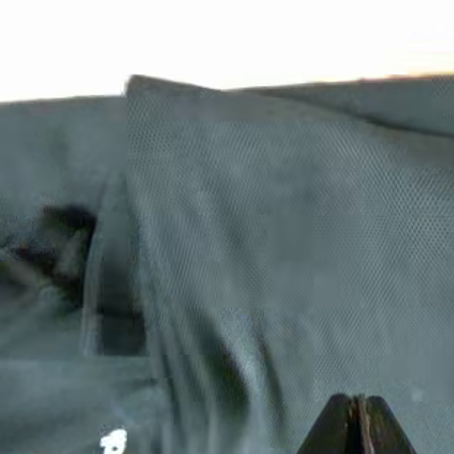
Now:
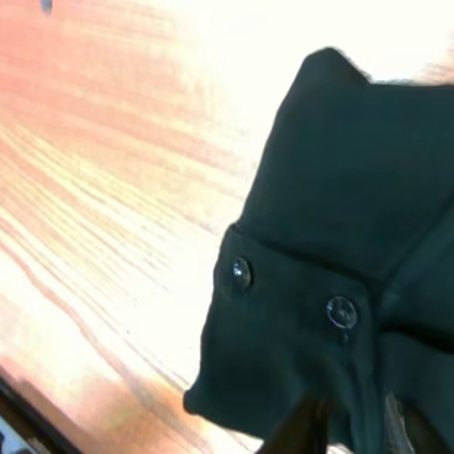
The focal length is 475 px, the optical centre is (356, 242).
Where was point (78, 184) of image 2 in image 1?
out of view
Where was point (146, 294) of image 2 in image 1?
out of view
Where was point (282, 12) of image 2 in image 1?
out of view
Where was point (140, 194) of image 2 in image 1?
out of view
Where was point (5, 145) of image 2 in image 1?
out of view
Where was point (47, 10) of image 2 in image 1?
out of view
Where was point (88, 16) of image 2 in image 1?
out of view
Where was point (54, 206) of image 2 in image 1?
out of view
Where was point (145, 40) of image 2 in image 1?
out of view
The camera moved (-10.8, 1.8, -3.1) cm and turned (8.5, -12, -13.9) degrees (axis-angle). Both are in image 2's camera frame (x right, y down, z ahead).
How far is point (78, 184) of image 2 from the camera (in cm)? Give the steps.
Match in image 1: out of view, so can't triangulate
Depth ≈ 35.6 cm
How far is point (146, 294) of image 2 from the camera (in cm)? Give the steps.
Match in image 1: out of view, so can't triangulate
Depth ≈ 33.0 cm
